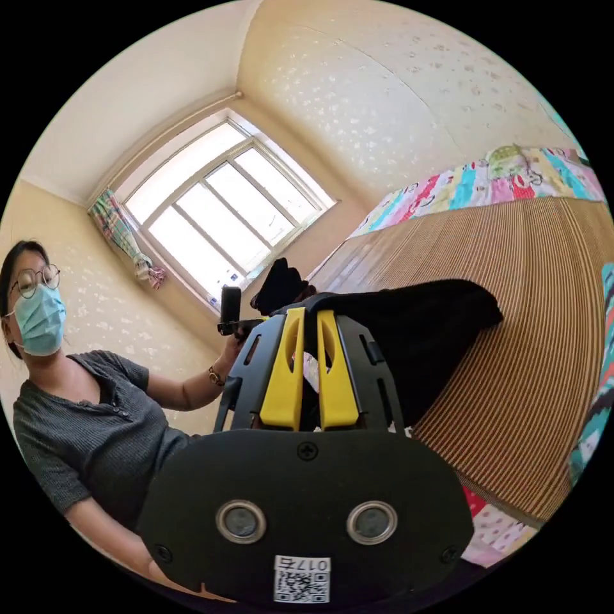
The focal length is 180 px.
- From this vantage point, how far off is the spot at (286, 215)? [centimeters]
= 188.4
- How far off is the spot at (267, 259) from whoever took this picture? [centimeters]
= 184.9
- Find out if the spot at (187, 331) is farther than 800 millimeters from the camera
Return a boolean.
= True
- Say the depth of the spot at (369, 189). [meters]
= 1.615
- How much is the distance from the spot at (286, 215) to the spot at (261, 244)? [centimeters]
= 44.1
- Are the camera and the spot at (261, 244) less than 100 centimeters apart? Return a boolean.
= False
